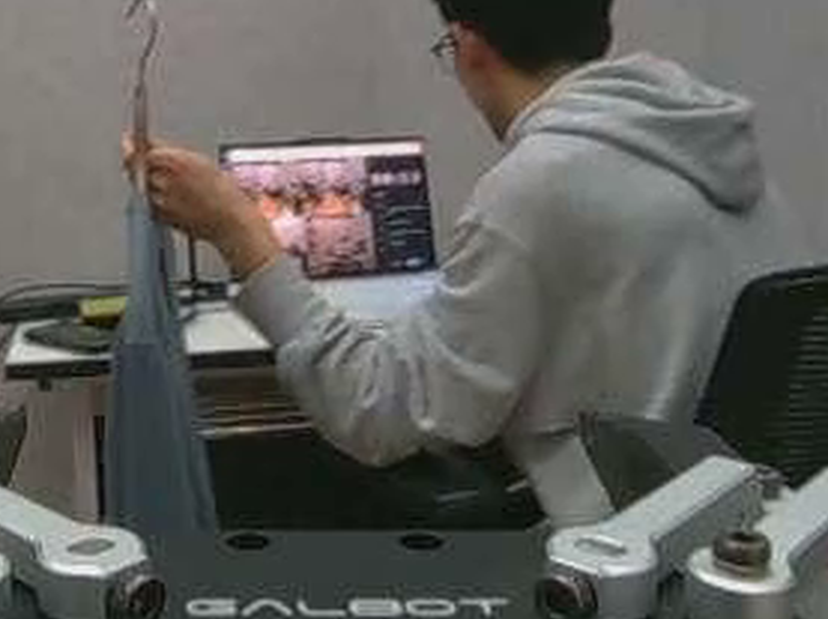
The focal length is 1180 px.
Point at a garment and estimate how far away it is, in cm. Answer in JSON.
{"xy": [605, 243], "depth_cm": 103.9}
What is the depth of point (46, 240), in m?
2.07
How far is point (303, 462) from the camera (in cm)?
165.4
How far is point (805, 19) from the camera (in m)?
1.88
